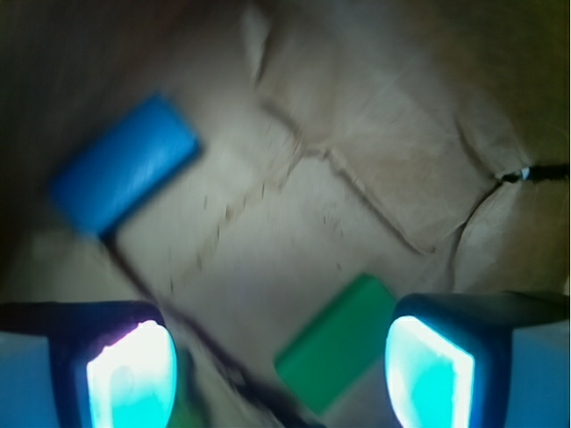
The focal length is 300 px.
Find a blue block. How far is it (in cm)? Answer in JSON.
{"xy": [126, 164], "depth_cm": 12.8}
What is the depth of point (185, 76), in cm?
14.5
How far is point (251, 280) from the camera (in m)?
0.144
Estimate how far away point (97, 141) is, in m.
0.128
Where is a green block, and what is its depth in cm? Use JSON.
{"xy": [337, 352], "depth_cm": 13.4}
